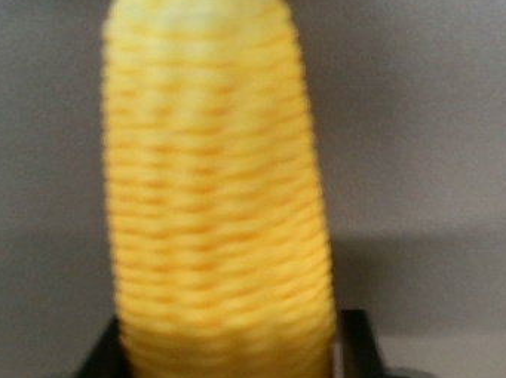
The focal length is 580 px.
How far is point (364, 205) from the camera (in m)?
0.150
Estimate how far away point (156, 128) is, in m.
0.113
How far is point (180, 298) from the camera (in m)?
0.119
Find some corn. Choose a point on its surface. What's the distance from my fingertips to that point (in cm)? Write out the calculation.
Where the fingertips would meet: pixel (241, 334), depth ~ 16.4 cm
Corn: pixel (211, 174), depth ~ 11.3 cm
Forward = object depth - fingertip depth = 11.3 - 16.4 = -5.1 cm
Right of the fingertips ~ -0.3 cm
Down from the fingertips ~ -5.0 cm
Distance = sqrt(forward**2 + right**2 + down**2) = sqrt((-5.1)**2 + (-0.3)**2 + (-5.0)**2) = 7.1 cm
